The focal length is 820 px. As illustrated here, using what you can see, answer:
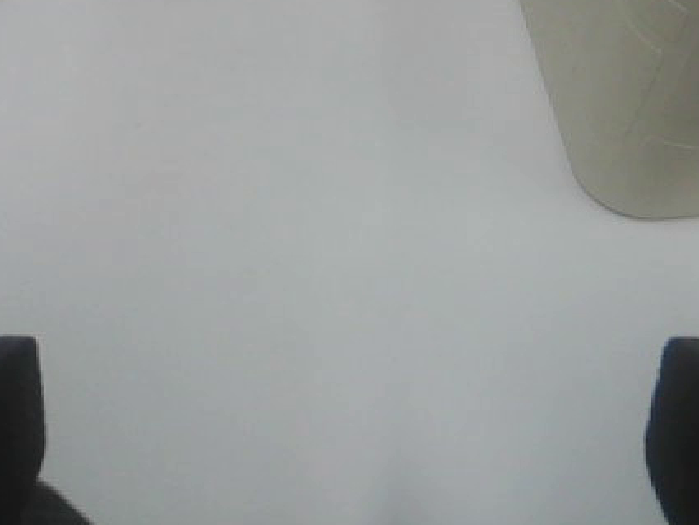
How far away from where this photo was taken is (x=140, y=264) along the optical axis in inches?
15.14

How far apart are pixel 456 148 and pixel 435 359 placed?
0.11 m

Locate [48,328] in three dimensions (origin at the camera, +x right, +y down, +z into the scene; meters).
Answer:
(-0.133, 0.029, 0.370)

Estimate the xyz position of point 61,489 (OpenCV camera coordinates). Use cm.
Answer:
(-11.3, 8.9, 33.7)

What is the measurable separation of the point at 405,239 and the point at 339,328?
0.180ft

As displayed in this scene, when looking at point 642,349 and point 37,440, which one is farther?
point 642,349

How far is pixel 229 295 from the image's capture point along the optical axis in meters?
0.38

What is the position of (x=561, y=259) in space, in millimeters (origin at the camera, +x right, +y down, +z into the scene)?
(98, -2, 383)

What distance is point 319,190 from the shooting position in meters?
0.40

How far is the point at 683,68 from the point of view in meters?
0.29

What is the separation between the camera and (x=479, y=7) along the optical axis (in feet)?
1.52

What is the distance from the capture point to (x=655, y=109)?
32.1 cm

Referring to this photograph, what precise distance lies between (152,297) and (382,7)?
0.21m

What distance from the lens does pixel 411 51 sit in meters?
0.45

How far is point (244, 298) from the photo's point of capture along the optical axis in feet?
1.23

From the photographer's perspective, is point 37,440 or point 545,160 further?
point 545,160

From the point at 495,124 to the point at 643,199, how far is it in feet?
0.28

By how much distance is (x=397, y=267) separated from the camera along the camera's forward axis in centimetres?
38.2

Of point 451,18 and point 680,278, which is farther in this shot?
point 451,18

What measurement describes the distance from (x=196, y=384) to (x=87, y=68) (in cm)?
19.7

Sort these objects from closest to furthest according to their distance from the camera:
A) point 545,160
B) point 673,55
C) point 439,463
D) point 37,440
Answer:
point 37,440 < point 673,55 < point 439,463 < point 545,160

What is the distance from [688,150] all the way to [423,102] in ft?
0.47

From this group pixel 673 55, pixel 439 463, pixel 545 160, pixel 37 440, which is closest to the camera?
pixel 37 440
